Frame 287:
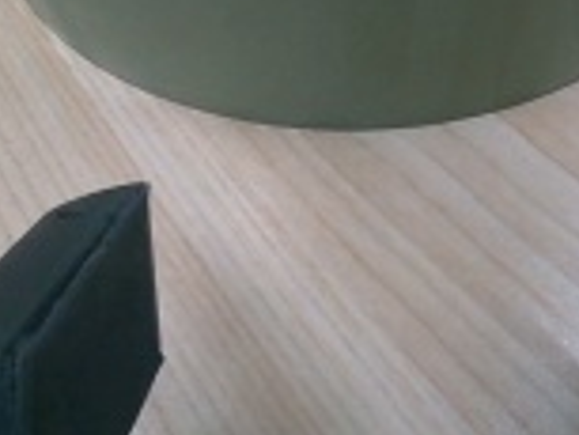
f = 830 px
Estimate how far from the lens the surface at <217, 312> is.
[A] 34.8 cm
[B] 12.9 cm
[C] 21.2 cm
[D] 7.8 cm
B
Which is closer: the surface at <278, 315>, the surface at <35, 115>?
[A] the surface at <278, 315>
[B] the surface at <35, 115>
A
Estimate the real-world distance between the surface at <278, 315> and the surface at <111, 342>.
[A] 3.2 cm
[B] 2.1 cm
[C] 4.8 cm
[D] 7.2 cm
C
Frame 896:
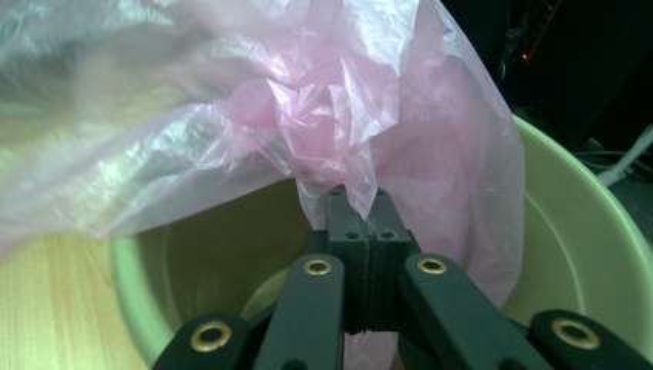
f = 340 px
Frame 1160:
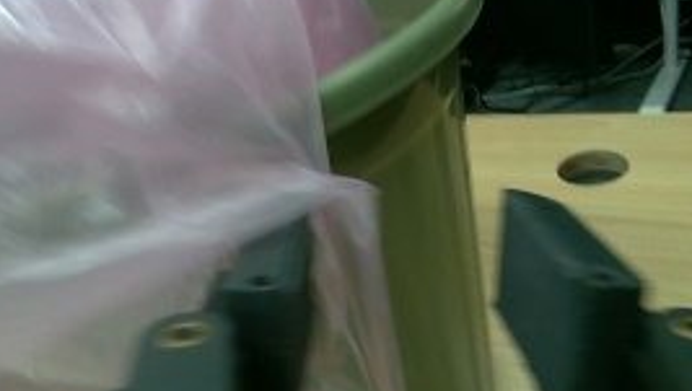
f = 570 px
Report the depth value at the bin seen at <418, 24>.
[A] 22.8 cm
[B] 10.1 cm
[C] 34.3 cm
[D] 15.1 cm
D
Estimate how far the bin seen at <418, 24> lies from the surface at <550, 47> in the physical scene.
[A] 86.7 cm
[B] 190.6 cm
B
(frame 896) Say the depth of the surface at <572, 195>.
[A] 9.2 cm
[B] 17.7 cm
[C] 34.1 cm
B
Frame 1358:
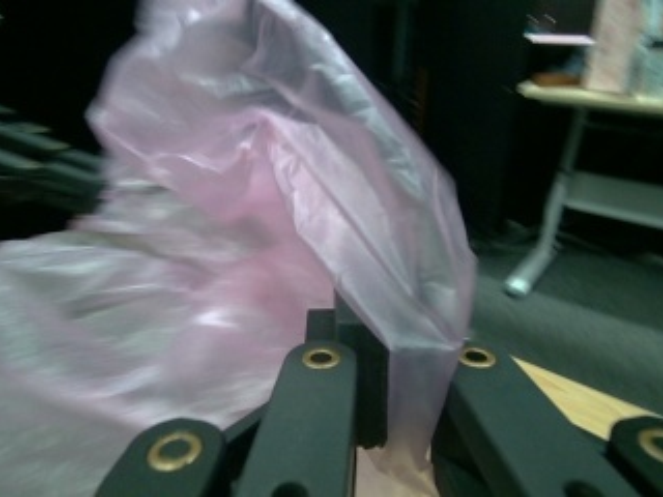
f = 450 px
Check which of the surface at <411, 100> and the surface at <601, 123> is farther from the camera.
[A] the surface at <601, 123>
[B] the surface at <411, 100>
B
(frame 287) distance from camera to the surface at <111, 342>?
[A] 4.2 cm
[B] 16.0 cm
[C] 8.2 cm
C
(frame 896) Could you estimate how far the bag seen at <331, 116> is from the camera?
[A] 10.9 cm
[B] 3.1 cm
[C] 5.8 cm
A
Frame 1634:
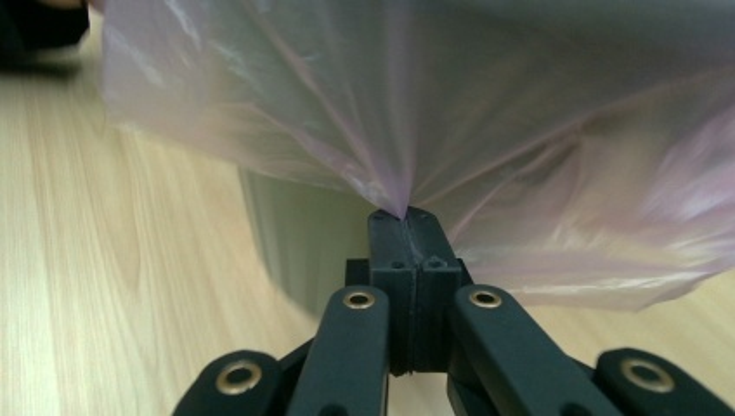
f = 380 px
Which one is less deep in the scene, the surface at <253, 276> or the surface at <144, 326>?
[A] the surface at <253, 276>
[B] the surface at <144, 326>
B
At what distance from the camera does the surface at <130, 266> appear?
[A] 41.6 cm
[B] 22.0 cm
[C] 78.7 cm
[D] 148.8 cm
B
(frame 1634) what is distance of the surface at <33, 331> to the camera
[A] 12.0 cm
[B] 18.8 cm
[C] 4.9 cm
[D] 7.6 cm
B
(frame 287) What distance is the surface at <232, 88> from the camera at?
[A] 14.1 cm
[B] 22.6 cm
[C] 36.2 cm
A
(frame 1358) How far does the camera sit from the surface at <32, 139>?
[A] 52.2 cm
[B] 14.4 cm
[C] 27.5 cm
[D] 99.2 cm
C
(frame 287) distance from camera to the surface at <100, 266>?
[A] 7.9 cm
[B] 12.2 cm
A
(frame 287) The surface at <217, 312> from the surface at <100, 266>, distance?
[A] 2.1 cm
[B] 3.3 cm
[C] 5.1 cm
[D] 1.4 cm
C
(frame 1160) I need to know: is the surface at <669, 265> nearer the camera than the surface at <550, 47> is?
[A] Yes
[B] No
A
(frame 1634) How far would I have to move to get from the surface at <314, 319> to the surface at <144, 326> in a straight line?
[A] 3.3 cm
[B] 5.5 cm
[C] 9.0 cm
C
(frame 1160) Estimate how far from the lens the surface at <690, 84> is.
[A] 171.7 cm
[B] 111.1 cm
A
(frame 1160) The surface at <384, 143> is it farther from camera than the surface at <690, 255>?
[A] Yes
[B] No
B
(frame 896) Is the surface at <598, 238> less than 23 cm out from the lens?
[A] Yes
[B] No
A
